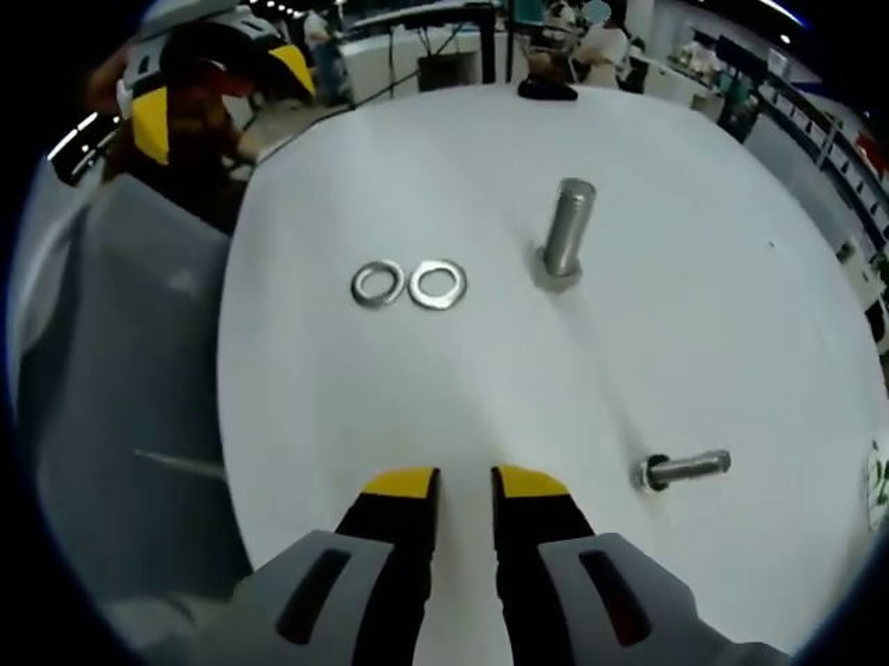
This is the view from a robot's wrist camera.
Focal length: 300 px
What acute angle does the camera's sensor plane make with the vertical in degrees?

62

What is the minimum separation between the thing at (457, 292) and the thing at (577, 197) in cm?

4

